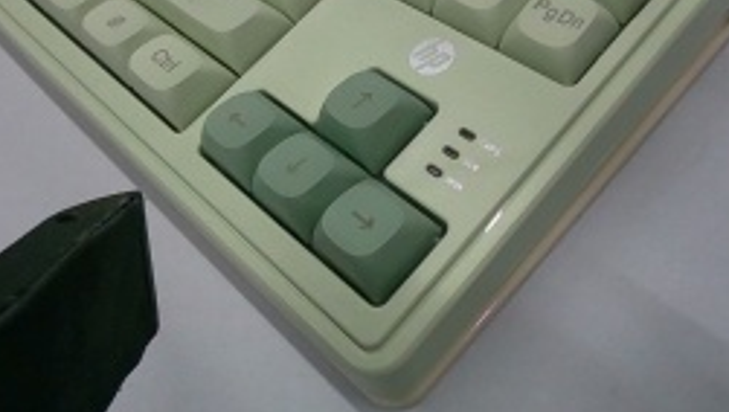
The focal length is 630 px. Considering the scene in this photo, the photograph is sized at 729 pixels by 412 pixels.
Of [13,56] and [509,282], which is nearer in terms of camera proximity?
[509,282]

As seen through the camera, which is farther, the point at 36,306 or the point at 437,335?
the point at 437,335

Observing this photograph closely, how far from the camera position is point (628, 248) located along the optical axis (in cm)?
12.8

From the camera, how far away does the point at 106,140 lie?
0.17m

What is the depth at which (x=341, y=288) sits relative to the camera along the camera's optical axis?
0.378 feet

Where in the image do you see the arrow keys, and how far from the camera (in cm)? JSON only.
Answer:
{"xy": [320, 175], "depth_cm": 12.0}

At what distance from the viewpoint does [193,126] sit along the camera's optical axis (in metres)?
0.14

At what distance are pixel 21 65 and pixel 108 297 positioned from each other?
0.501 feet

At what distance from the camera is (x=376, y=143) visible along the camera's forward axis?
12.3 cm

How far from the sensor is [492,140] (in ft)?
0.39

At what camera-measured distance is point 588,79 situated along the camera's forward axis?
0.12 m

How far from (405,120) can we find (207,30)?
0.183ft

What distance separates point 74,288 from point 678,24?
0.12 metres

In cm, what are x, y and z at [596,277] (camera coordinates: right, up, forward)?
(4.7, -1.4, 12.7)

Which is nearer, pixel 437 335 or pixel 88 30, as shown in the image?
pixel 437 335

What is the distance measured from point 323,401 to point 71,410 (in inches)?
2.39

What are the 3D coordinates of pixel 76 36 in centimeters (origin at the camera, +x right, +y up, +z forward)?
(-7.4, 4.4, 16.6)

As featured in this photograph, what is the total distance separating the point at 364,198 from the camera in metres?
0.12
